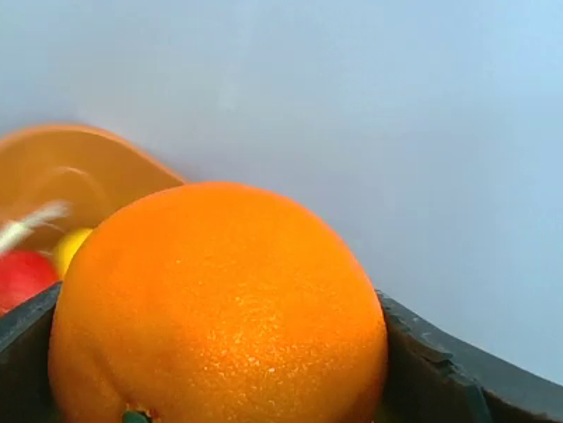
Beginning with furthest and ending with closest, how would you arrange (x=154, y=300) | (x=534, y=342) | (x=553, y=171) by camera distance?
(x=534, y=342) → (x=553, y=171) → (x=154, y=300)

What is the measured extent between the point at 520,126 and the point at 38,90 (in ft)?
1.16

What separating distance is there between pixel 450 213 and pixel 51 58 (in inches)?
13.01

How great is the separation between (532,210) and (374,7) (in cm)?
20.8

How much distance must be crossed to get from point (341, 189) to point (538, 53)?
0.17 m

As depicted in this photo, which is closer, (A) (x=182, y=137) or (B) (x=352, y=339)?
(B) (x=352, y=339)

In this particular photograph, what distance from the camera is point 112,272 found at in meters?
0.10

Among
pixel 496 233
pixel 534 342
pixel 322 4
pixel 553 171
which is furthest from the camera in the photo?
pixel 534 342

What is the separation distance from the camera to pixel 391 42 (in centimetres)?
36.0

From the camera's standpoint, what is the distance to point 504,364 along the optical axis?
0.10 metres

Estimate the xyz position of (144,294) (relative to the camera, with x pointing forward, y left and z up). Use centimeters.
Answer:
(9.5, 2.4, -1.5)

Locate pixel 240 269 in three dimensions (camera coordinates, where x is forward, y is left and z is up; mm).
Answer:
(99, 8, -11)

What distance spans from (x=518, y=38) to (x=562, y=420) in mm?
330

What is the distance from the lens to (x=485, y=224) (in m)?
0.46

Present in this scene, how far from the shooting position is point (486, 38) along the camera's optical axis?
352mm

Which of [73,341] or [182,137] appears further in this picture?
[182,137]

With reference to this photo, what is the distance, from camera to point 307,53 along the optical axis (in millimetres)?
371

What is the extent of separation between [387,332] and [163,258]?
0.175 ft

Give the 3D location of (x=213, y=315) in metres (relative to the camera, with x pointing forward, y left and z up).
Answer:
(0.093, 0.012, -0.018)

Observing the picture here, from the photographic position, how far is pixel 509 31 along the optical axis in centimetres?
34.7

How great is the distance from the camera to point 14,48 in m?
0.39

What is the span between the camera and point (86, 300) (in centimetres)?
9.9
